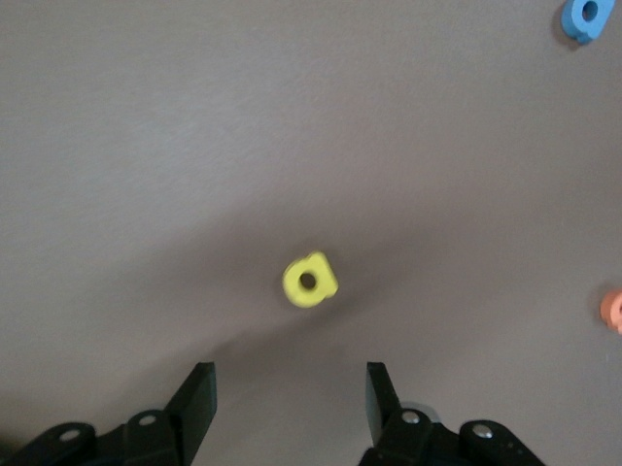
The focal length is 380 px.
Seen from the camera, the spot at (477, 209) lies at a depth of 22.1 centimetres.
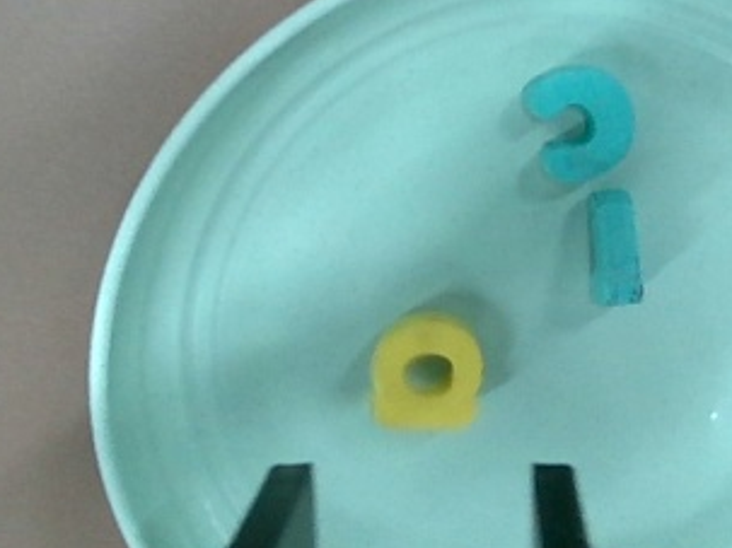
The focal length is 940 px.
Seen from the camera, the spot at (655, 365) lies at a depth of 22.2 centimetres.
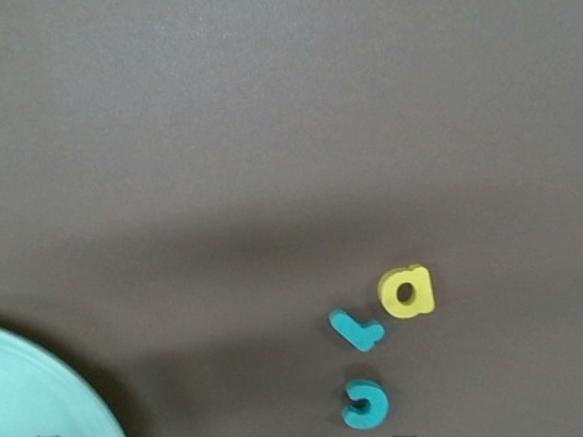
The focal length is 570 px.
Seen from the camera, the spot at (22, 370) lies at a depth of 26.5 centimetres.
